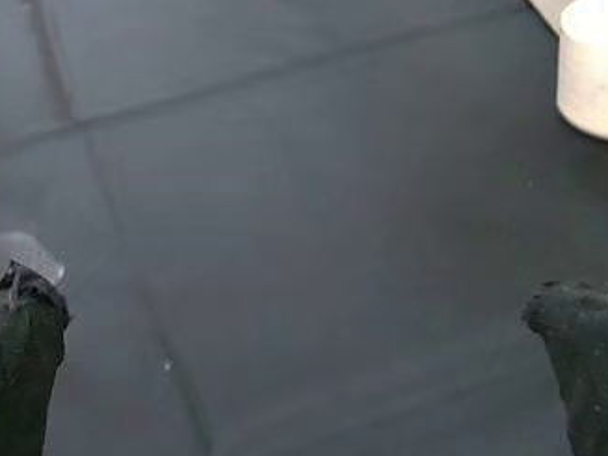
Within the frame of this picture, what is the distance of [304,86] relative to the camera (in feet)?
1.138

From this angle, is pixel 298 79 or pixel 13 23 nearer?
pixel 298 79

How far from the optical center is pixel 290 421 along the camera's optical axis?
0.671ft

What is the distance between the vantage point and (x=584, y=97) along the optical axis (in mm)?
278

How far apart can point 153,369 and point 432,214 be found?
10.8 centimetres

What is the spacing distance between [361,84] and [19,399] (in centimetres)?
27.9

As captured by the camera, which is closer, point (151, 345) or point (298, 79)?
point (151, 345)

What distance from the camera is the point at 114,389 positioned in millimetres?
219

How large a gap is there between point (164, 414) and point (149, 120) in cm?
16.9

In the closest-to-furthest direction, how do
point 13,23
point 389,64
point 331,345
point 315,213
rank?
point 331,345 < point 315,213 < point 389,64 < point 13,23

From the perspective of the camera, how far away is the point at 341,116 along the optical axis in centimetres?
32.2

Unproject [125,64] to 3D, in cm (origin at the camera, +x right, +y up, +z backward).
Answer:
(-9.5, 8.6, -39.1)

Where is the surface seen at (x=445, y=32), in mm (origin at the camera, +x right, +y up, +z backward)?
(69, 96, -371)

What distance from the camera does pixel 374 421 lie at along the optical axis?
0.658 ft

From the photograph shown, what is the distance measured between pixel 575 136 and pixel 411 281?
0.317 ft

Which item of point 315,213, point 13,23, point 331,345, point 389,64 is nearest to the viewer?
point 331,345

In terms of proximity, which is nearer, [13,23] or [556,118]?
[556,118]

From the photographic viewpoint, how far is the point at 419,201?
26.9 centimetres

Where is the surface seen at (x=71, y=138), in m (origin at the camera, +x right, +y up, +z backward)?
(-0.107, 0.041, -0.336)

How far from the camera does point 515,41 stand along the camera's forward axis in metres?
0.354

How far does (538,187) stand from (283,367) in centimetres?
11.3

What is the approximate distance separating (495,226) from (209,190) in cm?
10.8

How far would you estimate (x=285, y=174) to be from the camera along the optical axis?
0.964ft
